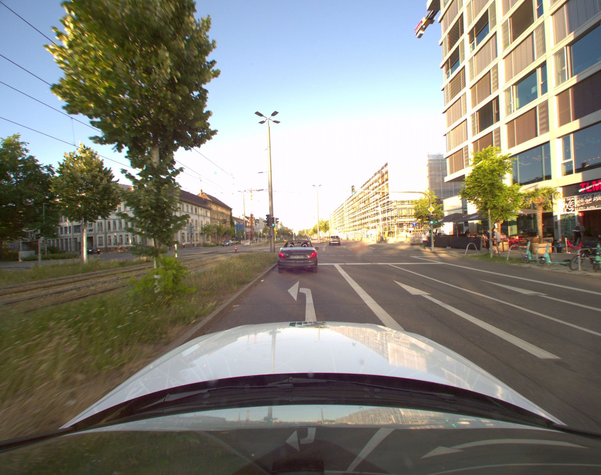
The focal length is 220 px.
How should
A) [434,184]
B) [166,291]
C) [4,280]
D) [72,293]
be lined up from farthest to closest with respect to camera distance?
[434,184]
[4,280]
[72,293]
[166,291]

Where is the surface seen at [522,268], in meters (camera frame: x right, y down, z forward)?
(9.67, 1.42, 9.97)

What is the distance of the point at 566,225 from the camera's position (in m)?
18.2

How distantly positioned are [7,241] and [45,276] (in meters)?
48.2

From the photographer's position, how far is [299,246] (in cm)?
1177

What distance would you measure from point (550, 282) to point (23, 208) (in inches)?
2213

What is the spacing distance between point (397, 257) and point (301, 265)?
31.1 ft

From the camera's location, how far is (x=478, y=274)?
843 centimetres

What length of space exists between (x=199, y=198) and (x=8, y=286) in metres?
70.5

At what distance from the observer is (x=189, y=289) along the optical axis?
4.73 meters

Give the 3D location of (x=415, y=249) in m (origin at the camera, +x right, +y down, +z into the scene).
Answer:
(11.10, 1.35, 22.59)

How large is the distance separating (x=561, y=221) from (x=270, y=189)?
74.0 ft

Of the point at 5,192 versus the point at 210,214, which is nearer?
the point at 5,192

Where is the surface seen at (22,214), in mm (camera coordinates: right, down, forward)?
(-47763, -3633, 38009)

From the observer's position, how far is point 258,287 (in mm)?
6754

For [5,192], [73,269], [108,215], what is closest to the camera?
[73,269]

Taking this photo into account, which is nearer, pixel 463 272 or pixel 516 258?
pixel 463 272

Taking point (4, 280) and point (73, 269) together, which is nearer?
point (4, 280)

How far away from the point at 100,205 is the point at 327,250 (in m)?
18.9

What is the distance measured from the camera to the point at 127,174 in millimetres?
4330

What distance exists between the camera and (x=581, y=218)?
1627 centimetres

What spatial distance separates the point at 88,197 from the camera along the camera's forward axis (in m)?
13.8

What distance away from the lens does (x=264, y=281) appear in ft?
25.2
